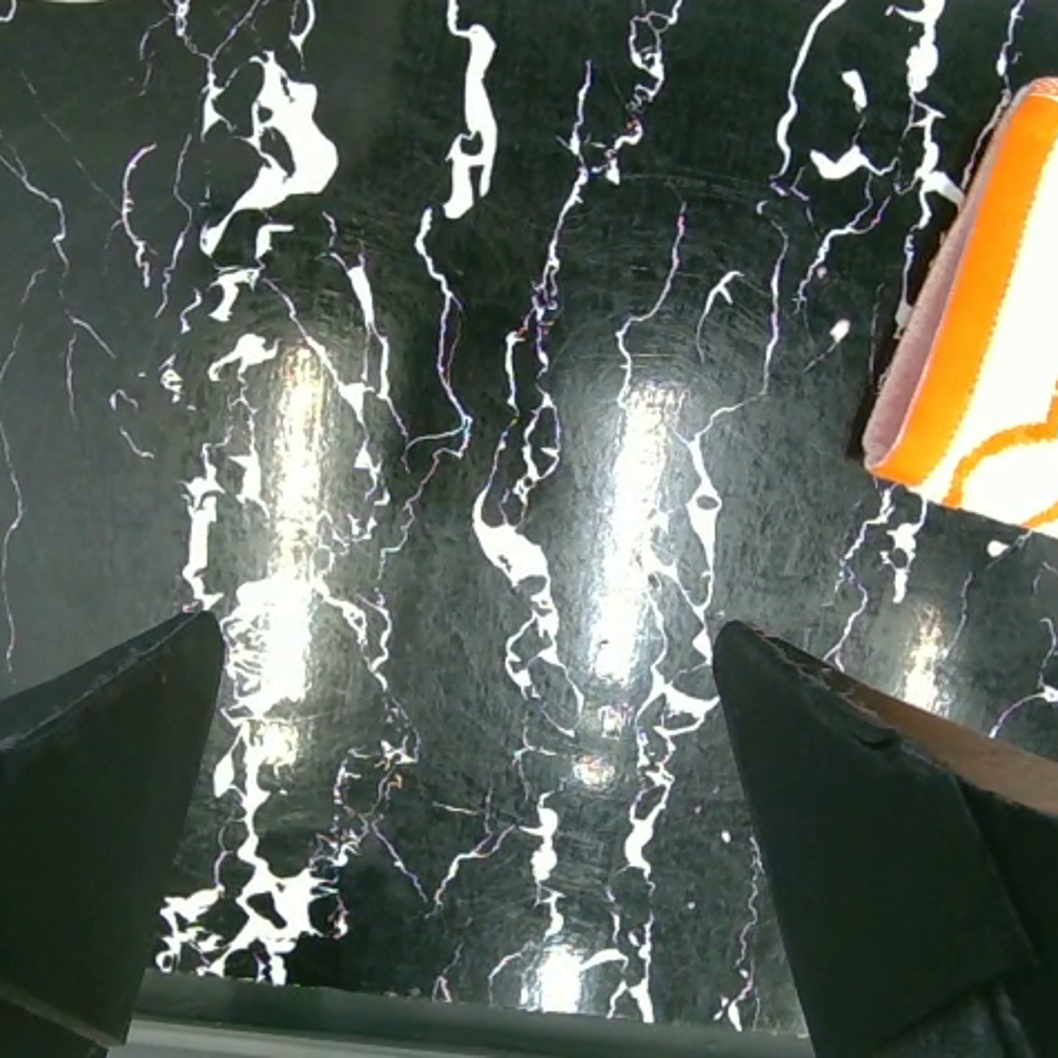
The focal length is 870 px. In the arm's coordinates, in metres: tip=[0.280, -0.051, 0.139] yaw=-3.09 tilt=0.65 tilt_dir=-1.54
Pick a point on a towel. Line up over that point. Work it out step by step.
Towel: at (1034, 399)
Going straight down, the gripper lands at: (467, 506)
Offset right in the image ≈ 0.165 m
Offset up in the image ≈ 0.038 m
Image right, in the arm's axes = (cos(yaw), sin(yaw)) = (cos(-3.09), sin(-3.09)) = (-0.999, -0.052)
Image up, in the arm's axes = (-sin(yaw), cos(yaw)) = (0.052, -0.999)
Move = offset right × image right + offset up × image up = 0.165 × (-0.999, -0.052) + 0.038 × (0.052, -0.999) = (-0.163, -0.047) m
Target = tip + move = (0.280, -0.051) + (-0.163, -0.047) = (0.117, -0.098) m
Length of the move = √((-0.163)² + (-0.047)²) = 0.170 m
Lined up before the move (within 0.02 m)? 0.170 ≥ 0.02, so no
